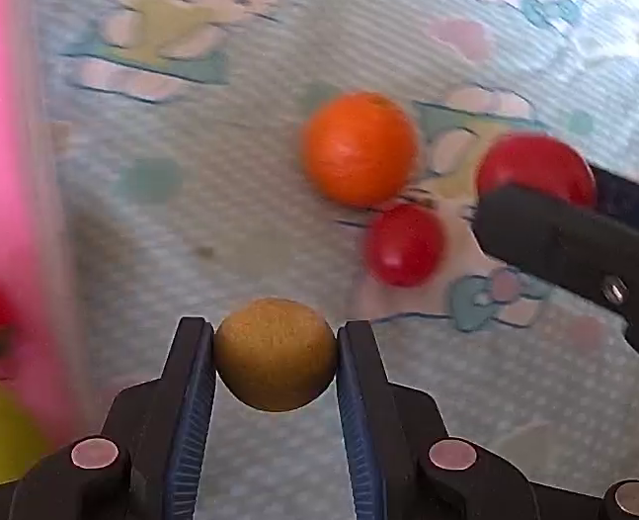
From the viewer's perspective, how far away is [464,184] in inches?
9.76

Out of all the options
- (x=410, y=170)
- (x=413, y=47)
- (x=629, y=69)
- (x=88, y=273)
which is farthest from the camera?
(x=629, y=69)

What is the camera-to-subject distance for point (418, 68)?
26.8 cm

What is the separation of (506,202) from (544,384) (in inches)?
4.29

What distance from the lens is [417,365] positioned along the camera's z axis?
0.210 m

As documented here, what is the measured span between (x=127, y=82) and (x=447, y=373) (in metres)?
0.163

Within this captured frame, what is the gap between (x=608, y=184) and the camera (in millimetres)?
153

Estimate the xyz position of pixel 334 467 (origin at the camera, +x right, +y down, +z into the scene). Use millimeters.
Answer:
(5, 66, 187)

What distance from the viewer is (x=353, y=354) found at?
111mm

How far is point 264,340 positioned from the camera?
11.7 centimetres

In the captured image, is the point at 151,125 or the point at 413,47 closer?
the point at 151,125

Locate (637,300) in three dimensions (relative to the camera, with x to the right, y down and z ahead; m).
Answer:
(0.064, 0.010, 0.112)

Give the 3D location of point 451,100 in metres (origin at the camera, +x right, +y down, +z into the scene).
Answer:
(0.061, -0.071, 0.265)

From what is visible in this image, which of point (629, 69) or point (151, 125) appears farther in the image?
point (629, 69)

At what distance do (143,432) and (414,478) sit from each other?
4.0 centimetres

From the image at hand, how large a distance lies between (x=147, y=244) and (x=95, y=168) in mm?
35

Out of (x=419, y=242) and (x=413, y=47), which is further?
(x=413, y=47)

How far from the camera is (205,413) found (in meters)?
0.108

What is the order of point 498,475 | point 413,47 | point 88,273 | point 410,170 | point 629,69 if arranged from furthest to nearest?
point 629,69
point 413,47
point 410,170
point 88,273
point 498,475

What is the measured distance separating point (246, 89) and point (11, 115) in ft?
0.305

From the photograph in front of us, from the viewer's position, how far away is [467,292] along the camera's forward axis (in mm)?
227

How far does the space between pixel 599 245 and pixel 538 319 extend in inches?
4.56

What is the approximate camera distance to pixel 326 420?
194 millimetres
